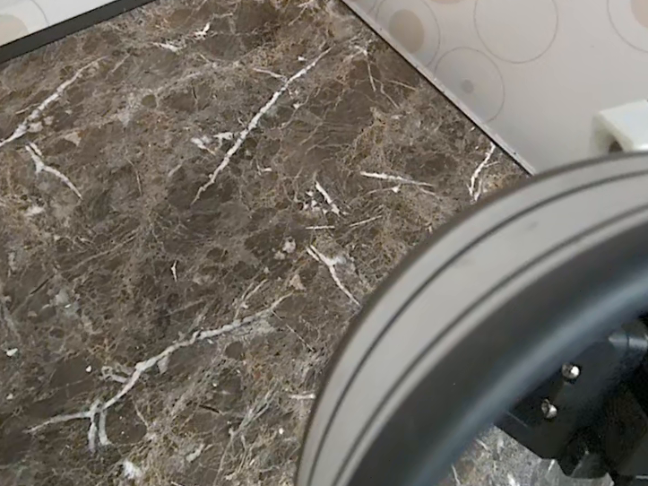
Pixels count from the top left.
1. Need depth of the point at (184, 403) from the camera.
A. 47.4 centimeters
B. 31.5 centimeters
A
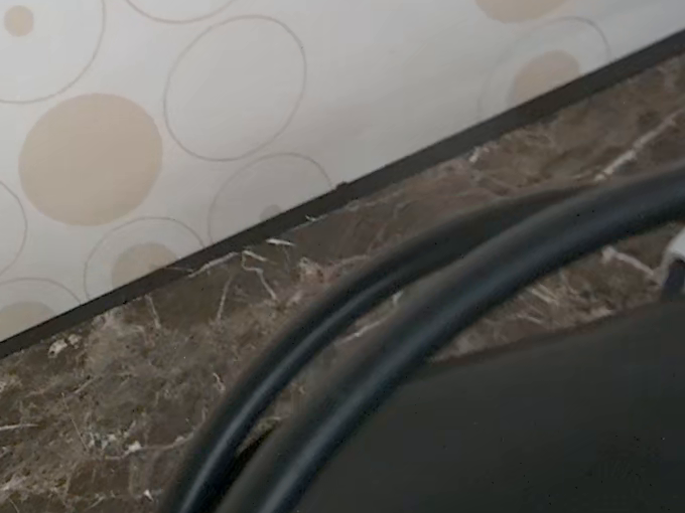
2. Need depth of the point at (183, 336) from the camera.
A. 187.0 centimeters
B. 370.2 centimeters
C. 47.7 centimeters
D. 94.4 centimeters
C
